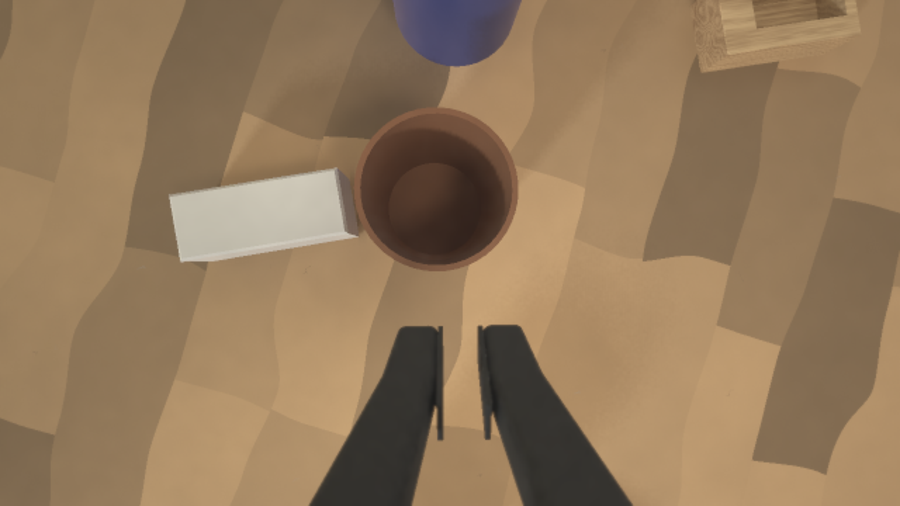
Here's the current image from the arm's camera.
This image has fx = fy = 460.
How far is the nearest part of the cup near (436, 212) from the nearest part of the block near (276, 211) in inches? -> 0.6
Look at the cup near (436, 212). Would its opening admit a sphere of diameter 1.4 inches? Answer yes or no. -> Yes.
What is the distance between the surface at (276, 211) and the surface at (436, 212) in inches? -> 3.4
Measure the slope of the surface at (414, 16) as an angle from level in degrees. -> 90
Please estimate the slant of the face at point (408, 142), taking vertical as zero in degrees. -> 3
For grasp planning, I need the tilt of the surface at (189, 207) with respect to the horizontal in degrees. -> 0
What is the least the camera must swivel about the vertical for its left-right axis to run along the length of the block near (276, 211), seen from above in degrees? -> 10
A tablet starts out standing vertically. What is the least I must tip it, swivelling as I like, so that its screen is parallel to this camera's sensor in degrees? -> 87
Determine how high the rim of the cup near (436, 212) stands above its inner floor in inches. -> 3.0
